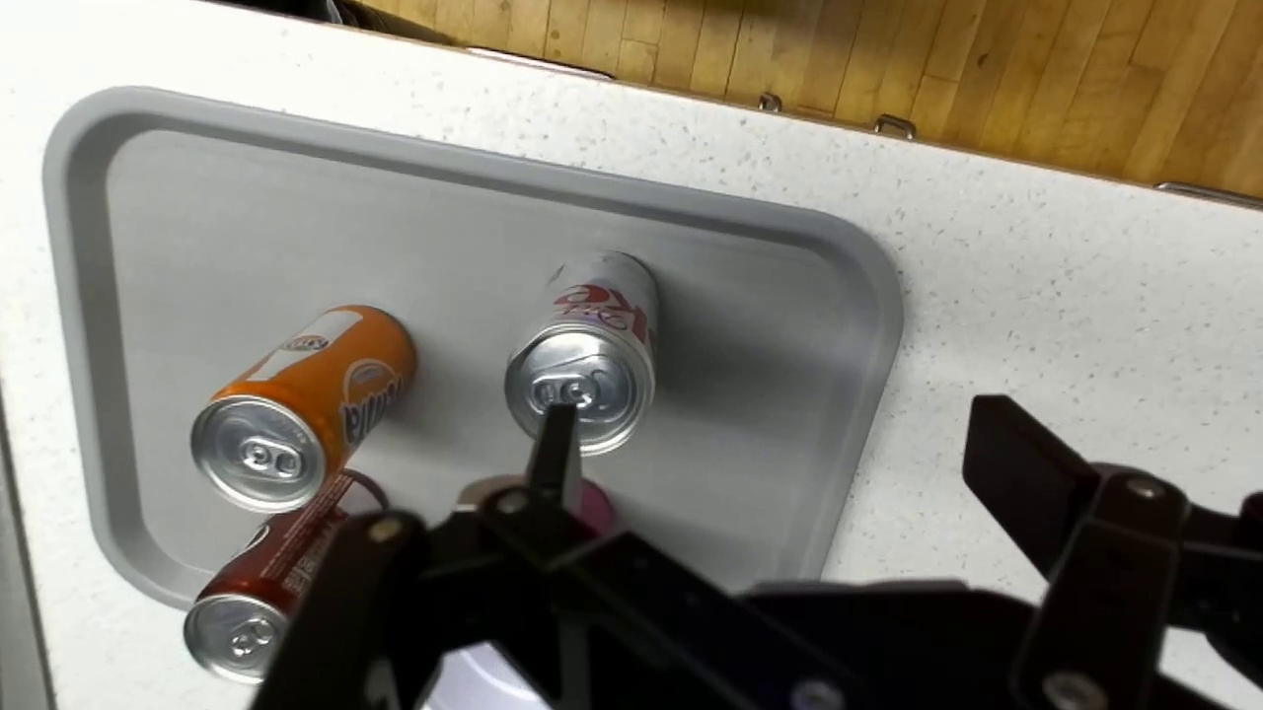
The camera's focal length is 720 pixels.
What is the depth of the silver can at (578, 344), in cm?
26.3
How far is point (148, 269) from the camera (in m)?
0.369
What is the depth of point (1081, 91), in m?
1.101
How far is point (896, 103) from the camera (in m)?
1.126
